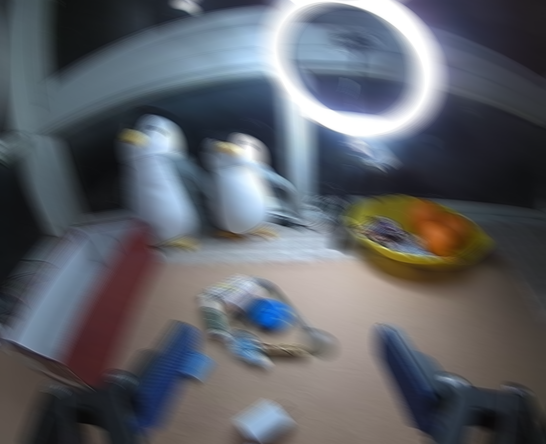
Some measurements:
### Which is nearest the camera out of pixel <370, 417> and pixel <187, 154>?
pixel <370, 417>

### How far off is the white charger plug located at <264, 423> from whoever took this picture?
roughly 8.2 inches

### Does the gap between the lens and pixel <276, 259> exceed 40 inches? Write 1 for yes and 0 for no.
0

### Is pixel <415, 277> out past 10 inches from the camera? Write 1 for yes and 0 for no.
1

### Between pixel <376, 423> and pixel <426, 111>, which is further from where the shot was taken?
pixel <426, 111>

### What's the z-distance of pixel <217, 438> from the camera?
roughly 8.2 inches

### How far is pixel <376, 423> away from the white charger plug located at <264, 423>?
roughly 5.1 inches

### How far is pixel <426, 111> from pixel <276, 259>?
roughly 13.9 inches

